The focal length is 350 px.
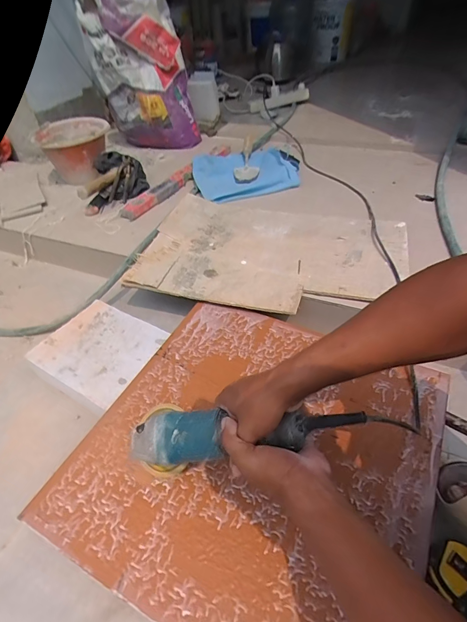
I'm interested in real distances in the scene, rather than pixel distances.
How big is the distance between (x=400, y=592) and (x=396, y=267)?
25.78 inches

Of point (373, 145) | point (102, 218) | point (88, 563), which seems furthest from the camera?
point (373, 145)

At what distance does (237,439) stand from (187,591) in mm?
206

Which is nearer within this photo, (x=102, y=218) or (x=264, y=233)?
(x=264, y=233)

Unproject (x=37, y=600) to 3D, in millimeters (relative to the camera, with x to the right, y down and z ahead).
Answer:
(-269, 397, 486)

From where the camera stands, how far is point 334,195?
3.444 feet

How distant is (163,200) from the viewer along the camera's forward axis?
1084 millimetres

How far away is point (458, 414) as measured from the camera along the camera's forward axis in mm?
622

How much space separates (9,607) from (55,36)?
1.69m

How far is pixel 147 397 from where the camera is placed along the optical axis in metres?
0.61

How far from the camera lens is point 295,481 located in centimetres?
33.5

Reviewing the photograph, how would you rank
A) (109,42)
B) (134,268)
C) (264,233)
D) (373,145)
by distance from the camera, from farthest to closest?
(373,145), (109,42), (264,233), (134,268)

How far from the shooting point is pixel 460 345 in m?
0.31

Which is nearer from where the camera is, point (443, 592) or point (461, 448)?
point (443, 592)

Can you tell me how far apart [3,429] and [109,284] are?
370 mm

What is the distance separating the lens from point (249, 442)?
379mm

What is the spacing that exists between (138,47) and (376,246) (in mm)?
1049

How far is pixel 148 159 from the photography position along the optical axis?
4.424 ft

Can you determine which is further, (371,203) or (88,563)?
(371,203)

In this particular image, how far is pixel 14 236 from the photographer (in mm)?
1038

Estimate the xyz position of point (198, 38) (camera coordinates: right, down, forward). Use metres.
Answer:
(-0.229, -1.775, 2.306)

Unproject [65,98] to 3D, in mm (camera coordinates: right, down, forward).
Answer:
(-669, -845, 1410)

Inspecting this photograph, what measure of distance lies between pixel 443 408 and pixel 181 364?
0.44 metres
